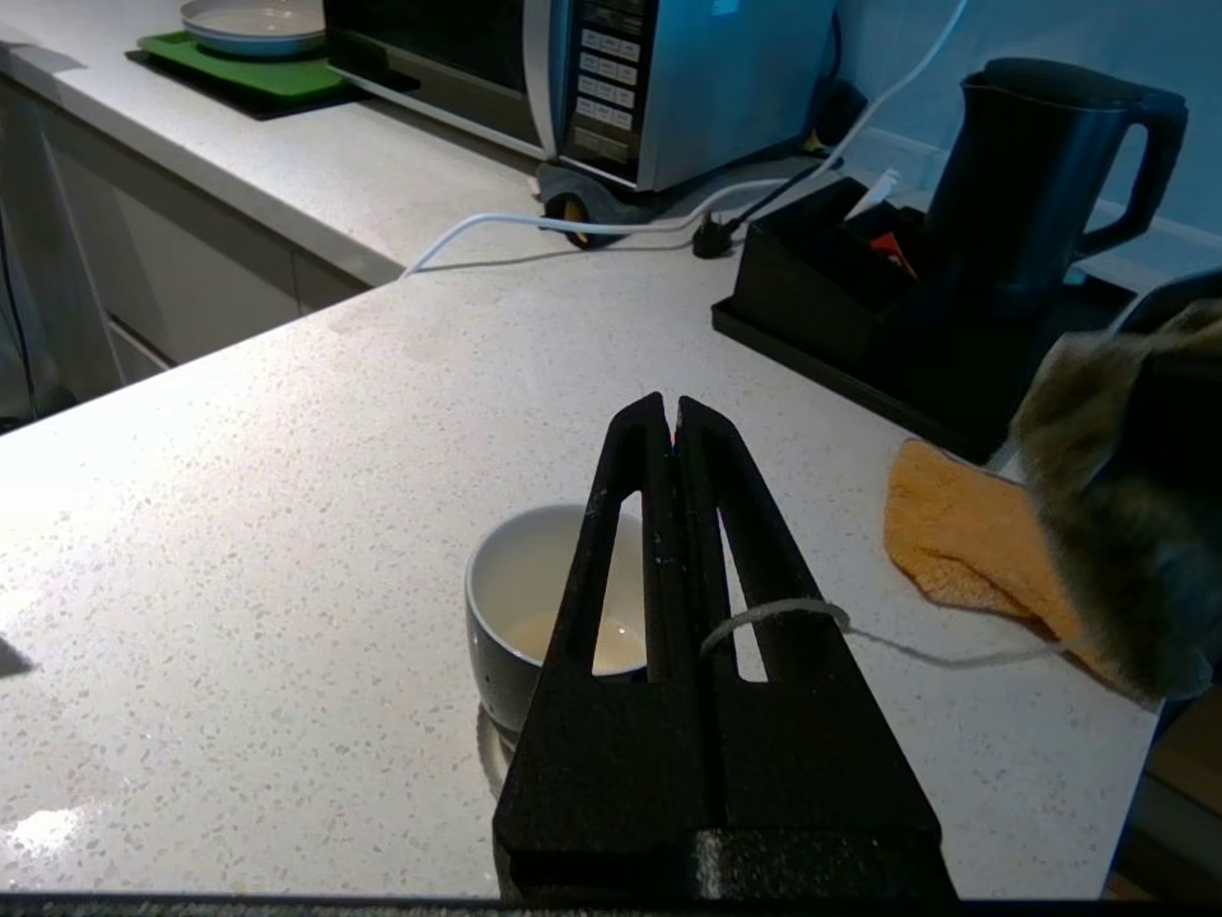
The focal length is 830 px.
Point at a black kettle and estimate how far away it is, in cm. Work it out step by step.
Pixel: (1053, 112)
Edges: (1018, 312), (1084, 67)
Span in the image = √((1084 - 1018)² + (312 - 67)²) = 254 px
Real span ≈ 20.0 cm
Distance from the camera = focal length × real span / span in the image = 830 × 20.0 / 254 = 65.4 cm
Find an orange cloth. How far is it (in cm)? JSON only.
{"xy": [962, 536], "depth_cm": 47.8}
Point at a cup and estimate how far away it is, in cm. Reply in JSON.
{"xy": [522, 558], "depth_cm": 34.5}
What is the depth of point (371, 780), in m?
0.36
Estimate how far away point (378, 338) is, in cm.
62.1
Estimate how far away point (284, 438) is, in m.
0.53
